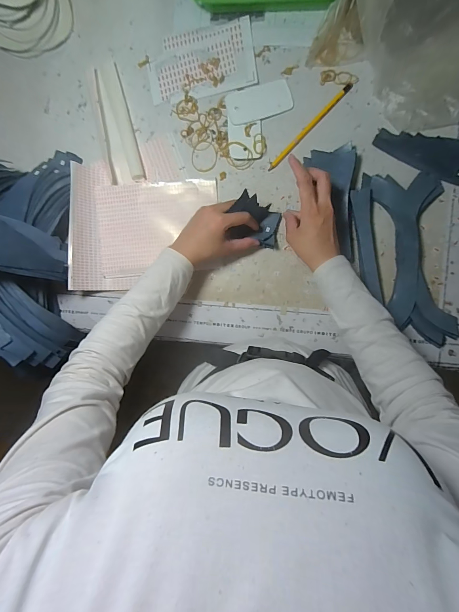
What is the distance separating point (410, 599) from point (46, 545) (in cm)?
18.3

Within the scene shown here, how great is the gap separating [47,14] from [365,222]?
62.6 cm

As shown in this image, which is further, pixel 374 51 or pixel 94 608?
pixel 374 51

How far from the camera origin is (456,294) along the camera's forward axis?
466 millimetres

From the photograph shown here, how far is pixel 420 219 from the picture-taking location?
1.540 ft

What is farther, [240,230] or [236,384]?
[240,230]

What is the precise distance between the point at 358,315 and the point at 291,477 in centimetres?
24.5

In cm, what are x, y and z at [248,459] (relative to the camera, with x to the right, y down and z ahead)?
(1.2, 9.6, 19.3)

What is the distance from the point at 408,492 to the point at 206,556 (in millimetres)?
118

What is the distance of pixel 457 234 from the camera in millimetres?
460

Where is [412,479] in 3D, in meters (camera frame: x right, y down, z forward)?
(0.109, 0.103, 0.184)

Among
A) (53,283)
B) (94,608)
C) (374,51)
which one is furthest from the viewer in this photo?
(53,283)

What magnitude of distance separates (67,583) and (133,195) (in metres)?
0.491

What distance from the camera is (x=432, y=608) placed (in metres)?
0.137

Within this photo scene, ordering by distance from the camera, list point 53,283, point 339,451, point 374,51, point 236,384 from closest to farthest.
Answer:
point 339,451 → point 236,384 → point 374,51 → point 53,283

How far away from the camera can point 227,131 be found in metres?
0.486

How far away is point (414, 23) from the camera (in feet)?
1.357

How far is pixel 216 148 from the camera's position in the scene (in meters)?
0.495

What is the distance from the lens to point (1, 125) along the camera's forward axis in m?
0.527

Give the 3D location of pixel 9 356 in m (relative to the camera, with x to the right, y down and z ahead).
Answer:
(-0.286, 0.065, 0.391)

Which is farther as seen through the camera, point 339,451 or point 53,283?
point 53,283

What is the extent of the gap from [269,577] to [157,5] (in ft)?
2.428

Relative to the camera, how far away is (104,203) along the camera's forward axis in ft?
1.657
